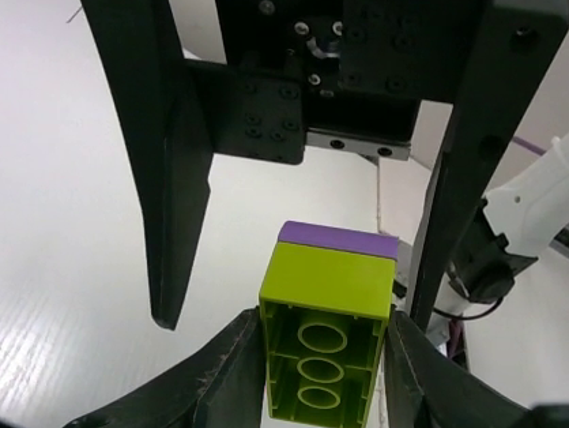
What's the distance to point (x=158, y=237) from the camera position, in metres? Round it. Roughly 0.18 metres from the viewpoint.
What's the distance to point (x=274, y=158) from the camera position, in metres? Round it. Roughly 0.23 metres from the viewpoint.
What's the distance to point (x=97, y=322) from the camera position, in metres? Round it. Roughly 0.41 metres from the viewpoint.
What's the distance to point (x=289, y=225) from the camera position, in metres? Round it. Roughly 0.14 metres from the viewpoint.
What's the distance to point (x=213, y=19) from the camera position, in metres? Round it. Roughly 0.72 metres from the viewpoint.
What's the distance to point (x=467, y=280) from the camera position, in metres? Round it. Roughly 0.50 metres from the viewpoint.
